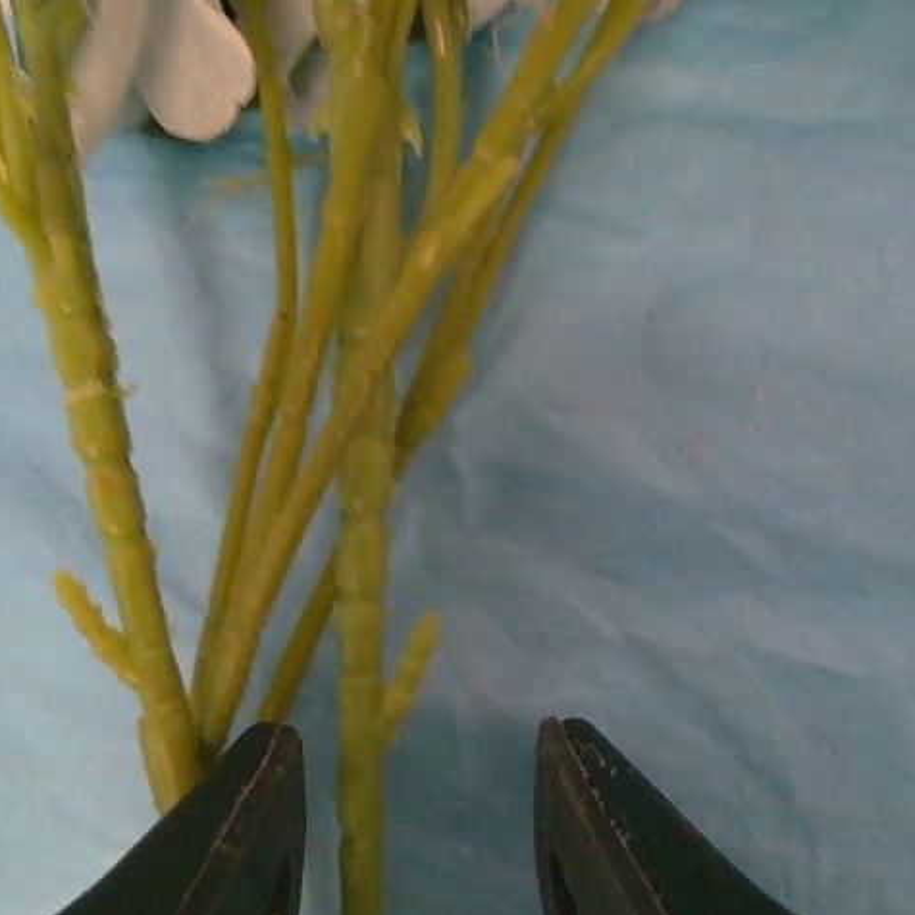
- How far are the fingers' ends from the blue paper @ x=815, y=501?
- 5.2 cm.
